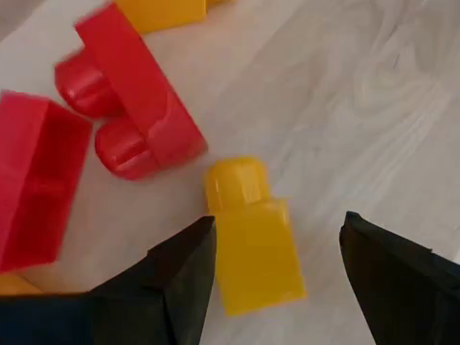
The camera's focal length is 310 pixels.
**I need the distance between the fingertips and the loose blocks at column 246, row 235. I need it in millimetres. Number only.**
13

